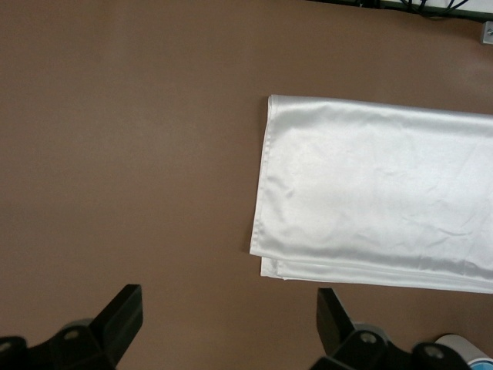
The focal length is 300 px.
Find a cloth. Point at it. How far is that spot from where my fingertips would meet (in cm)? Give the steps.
Where the fingertips would meet: pixel (230, 301), depth ≈ 16.4 cm
Cloth: pixel (375, 194), depth ≈ 58.9 cm
Ahead = object depth - fingertip depth = 58.9 - 16.4 = 42.5 cm
Right of the fingertips ≈ 26.1 cm
Down from the fingertips ≈ -5.0 cm
Straight-line distance = √(ahead² + right² + down²) = √(42.5² + 26.1² + (-5.0)²) = 50.1 cm
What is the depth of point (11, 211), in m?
0.580
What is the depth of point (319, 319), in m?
0.147
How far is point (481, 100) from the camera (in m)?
0.582
